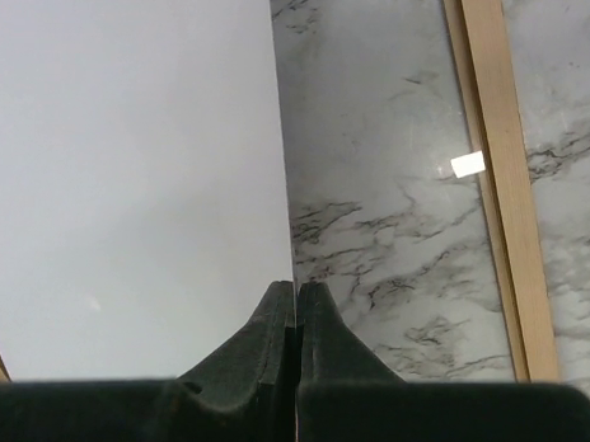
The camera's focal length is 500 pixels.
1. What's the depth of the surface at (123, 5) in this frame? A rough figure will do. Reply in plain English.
The z-distance from the camera to the surface at (123, 5) is 0.24 meters.
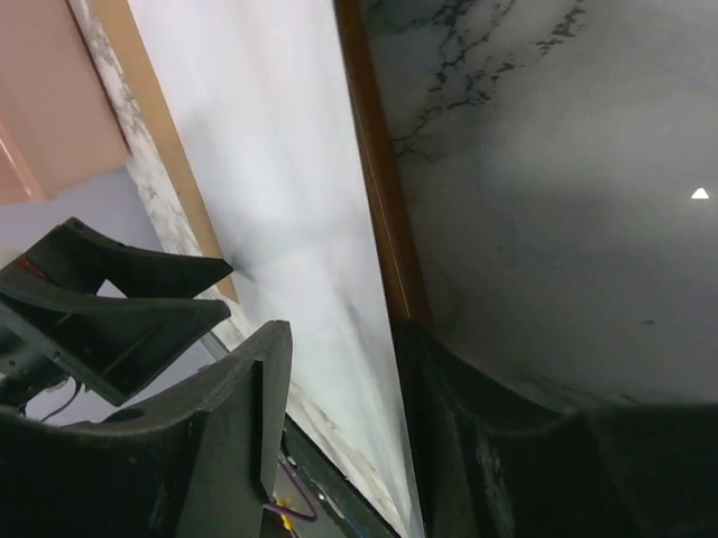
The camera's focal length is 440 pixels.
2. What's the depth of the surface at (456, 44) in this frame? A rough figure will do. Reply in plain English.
The z-distance from the camera to the surface at (456, 44) is 0.10 meters.
